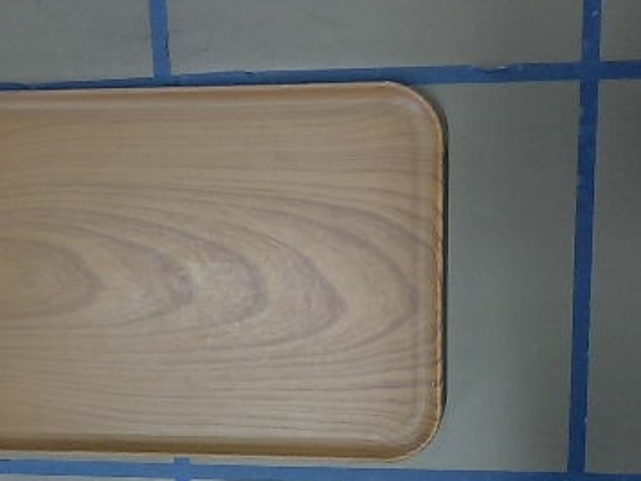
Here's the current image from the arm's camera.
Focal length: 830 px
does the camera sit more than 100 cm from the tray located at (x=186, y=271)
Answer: nope
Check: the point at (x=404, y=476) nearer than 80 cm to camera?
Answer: yep
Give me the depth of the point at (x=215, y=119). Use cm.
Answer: 48.7 cm
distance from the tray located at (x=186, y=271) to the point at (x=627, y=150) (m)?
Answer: 0.262 m
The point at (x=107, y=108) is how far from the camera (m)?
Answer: 0.493 m
